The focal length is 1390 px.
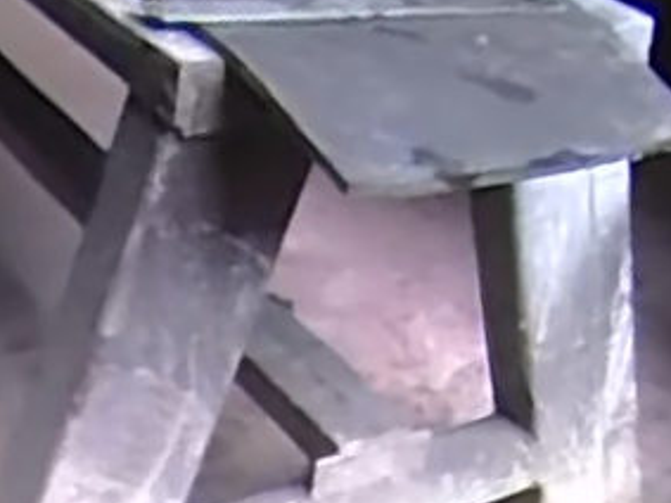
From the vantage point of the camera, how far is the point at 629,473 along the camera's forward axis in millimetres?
853

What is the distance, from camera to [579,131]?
1.852 feet

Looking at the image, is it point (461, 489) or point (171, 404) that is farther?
point (461, 489)

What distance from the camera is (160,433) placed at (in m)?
0.636

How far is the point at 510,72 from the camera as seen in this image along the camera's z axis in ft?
2.009

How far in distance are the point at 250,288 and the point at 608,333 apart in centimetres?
25.2

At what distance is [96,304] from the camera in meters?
0.599

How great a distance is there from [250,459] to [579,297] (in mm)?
262

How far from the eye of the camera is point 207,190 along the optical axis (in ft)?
1.960

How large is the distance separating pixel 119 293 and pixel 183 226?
0.127 ft

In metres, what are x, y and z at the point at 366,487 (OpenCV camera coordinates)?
(0.017, 0.128, 0.748)

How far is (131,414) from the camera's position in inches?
24.52

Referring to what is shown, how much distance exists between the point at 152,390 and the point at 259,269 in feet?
0.235

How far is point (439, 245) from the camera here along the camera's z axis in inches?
44.65

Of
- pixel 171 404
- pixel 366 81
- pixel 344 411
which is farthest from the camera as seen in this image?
pixel 344 411

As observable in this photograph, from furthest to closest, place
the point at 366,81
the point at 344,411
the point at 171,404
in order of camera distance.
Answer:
the point at 344,411 > the point at 171,404 > the point at 366,81

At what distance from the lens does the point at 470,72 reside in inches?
23.67

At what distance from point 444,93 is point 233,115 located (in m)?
0.090

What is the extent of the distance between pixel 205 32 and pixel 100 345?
0.139 meters

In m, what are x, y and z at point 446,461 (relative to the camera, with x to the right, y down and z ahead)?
(0.063, 0.120, 0.783)

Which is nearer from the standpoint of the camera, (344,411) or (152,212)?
(152,212)

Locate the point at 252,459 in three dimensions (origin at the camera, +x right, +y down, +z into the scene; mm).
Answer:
(-54, 135, 900)

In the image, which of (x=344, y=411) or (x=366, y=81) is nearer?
(x=366, y=81)
